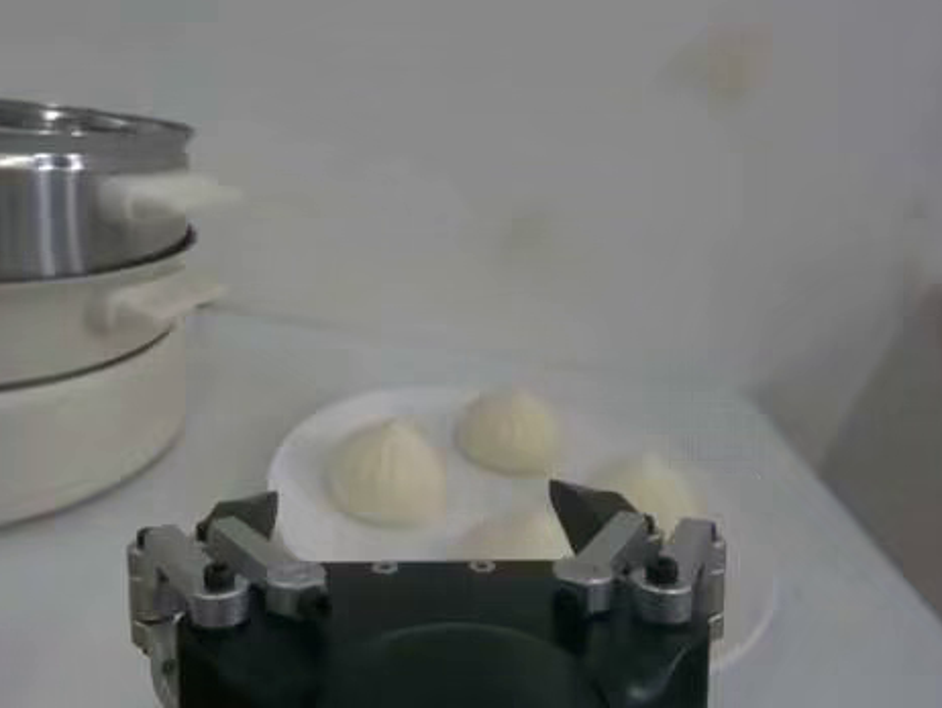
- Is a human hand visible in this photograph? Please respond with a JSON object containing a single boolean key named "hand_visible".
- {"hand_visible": false}
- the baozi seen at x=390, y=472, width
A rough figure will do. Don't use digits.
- three inches
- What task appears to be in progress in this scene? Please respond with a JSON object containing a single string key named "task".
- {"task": "using a gripper to handle buns on a plate, possibly to move them to or from the nearby steamer"}
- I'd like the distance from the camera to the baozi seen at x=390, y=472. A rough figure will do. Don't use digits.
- seventeen inches
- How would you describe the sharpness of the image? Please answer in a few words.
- Soft and somewhat blurry.
